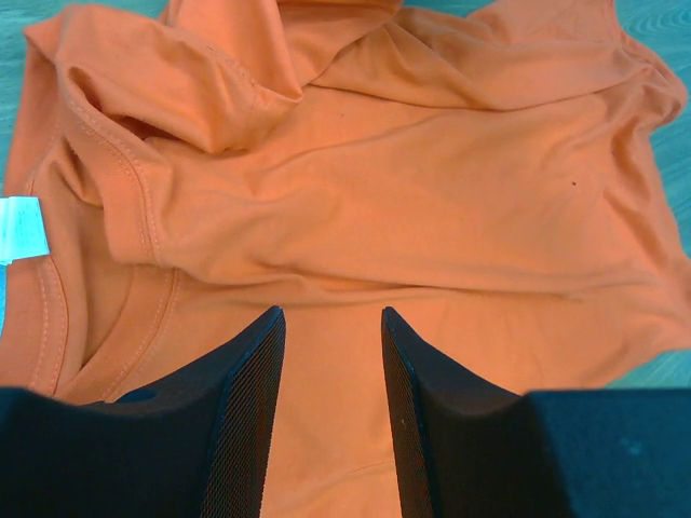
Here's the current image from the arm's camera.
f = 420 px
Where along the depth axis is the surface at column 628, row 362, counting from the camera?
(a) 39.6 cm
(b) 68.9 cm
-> (a)
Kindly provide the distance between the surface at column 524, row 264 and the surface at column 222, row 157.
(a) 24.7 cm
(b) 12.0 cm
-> (a)
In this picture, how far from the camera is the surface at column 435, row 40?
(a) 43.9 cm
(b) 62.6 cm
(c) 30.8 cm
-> (c)
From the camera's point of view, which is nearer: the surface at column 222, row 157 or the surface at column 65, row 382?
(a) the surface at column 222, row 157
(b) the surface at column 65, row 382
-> (b)
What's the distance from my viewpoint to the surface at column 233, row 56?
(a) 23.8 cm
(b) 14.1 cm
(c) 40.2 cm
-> (a)
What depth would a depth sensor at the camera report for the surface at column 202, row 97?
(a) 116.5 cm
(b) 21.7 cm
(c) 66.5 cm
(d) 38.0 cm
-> (b)
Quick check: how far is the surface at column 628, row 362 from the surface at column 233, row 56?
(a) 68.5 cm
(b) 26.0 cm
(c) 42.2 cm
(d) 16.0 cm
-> (c)
